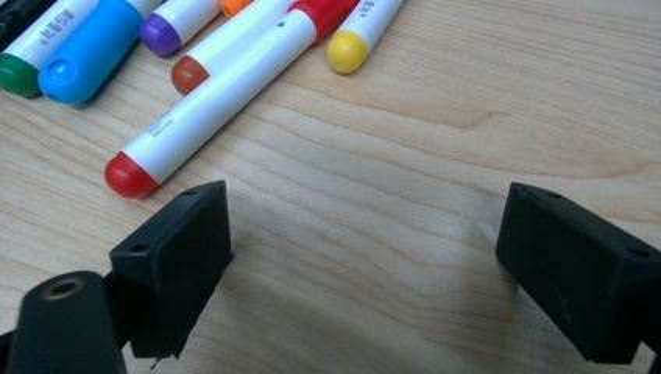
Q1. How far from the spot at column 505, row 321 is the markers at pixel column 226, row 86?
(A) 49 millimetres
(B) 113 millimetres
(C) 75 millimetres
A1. (B)

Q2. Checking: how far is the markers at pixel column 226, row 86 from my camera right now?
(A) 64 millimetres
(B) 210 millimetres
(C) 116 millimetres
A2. (C)

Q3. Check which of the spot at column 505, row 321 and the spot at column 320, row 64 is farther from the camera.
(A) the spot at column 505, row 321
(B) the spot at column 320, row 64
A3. (B)

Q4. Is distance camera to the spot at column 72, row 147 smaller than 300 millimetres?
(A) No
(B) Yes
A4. (B)

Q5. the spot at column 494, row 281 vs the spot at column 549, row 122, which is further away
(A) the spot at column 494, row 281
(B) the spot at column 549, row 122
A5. (B)

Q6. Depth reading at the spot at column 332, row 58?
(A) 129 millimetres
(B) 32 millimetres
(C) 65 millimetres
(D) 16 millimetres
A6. (A)

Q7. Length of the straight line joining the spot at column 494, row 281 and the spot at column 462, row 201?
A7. 26 millimetres

